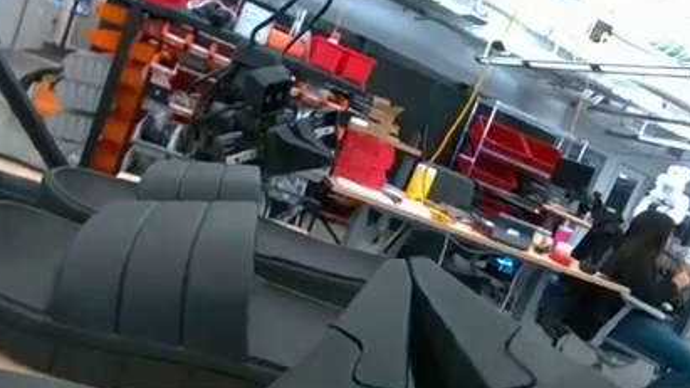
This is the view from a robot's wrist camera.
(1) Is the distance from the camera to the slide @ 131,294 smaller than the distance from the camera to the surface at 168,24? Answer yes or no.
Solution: Yes
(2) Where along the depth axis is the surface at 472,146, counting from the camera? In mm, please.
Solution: 4750
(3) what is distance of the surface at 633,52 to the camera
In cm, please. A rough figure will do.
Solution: 473
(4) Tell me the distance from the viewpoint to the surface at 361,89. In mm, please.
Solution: 2352
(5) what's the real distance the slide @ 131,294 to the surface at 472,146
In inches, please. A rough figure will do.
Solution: 186
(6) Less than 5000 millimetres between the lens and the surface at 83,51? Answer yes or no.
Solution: Yes
